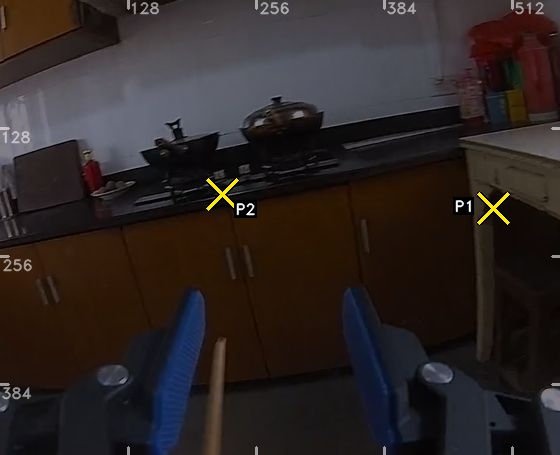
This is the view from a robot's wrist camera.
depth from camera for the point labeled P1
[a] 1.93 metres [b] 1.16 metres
b
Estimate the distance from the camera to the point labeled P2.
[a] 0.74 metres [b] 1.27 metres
b
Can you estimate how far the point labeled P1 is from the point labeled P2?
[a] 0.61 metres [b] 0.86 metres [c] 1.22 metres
b
